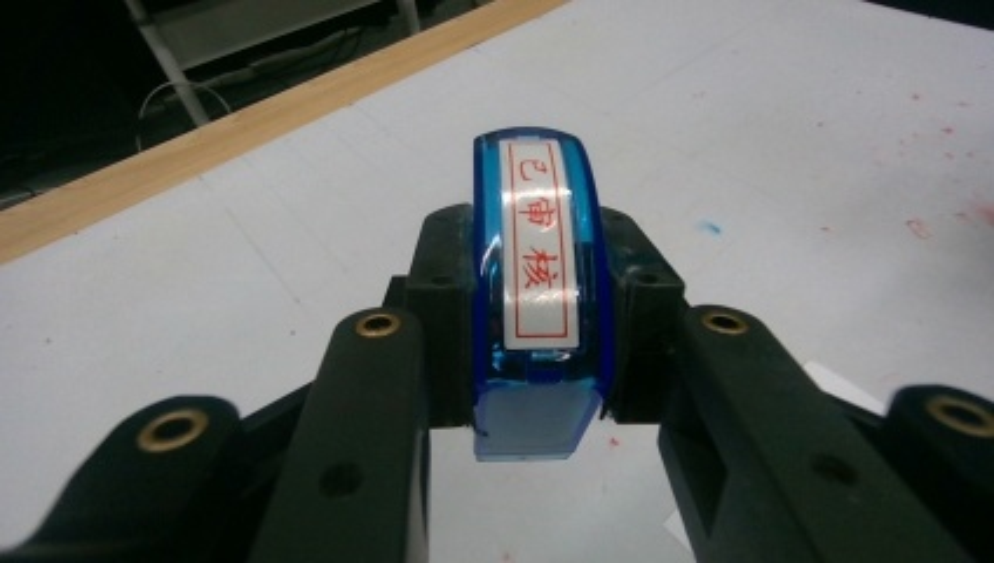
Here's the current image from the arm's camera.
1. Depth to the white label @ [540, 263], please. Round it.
9 centimetres
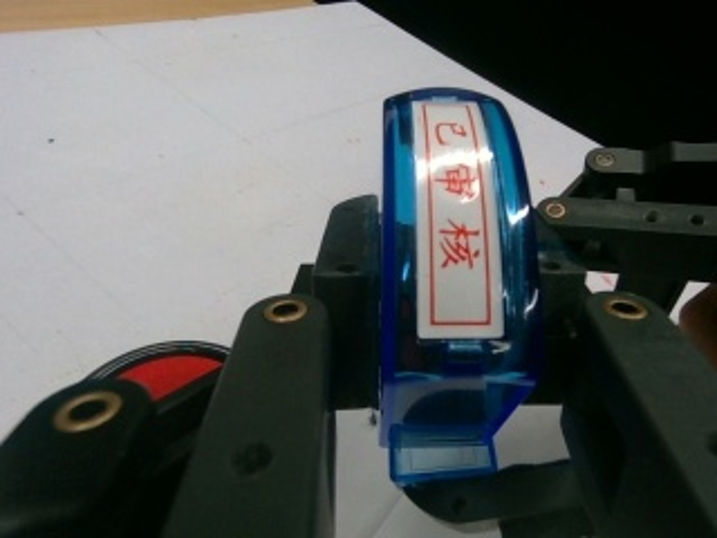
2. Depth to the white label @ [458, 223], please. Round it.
8 centimetres
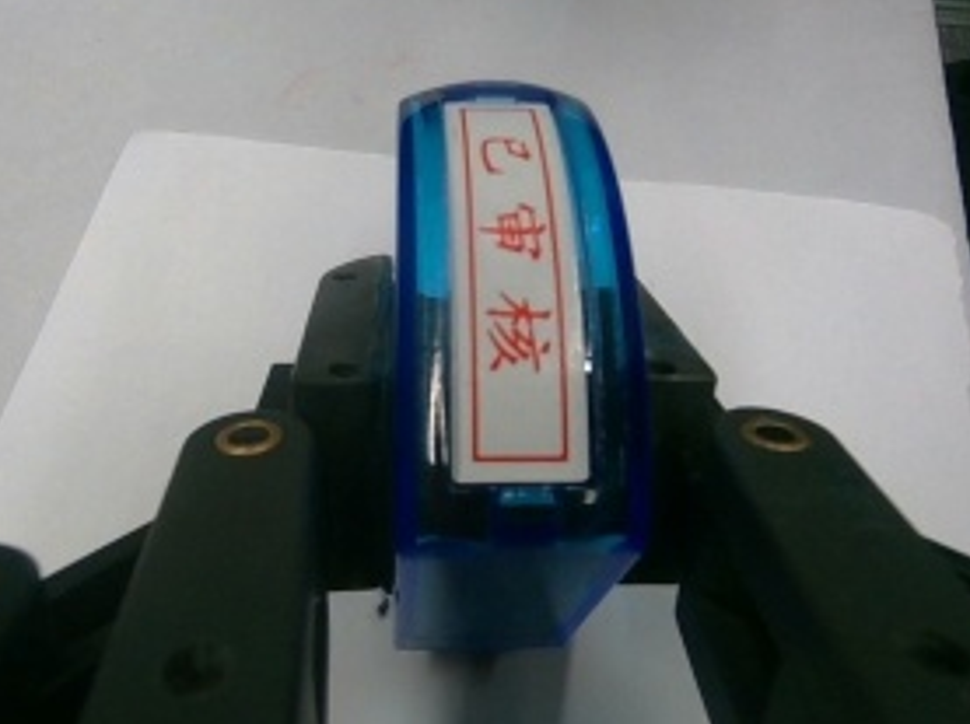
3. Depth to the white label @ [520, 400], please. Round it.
7 centimetres
